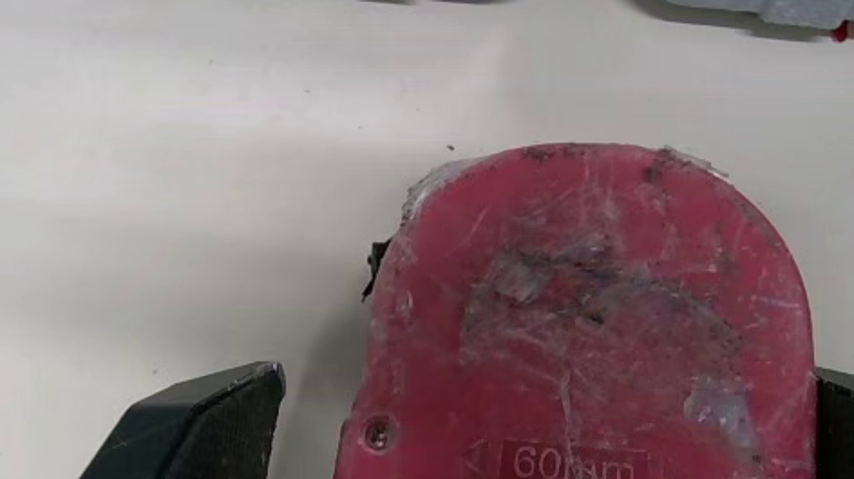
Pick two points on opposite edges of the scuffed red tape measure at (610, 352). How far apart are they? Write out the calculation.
True span ≈ 5.3 cm
Opposite edges: (371, 328), (812, 374)
Span in the image = √((812 - 371)² + (374 - 328)²) = 443 px
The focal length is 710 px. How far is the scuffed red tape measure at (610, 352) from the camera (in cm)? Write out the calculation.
Depth = focal length × true span / span in the image = 710 × 5.3 / 443 = 8.5 cm
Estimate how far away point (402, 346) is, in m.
0.09
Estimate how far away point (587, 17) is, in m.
0.13
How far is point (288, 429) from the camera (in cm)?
10.2
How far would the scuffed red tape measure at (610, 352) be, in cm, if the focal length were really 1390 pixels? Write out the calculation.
Depth = focal length × true span / span in the image = 1390 × 5.3 / 443 = 16.6 cm
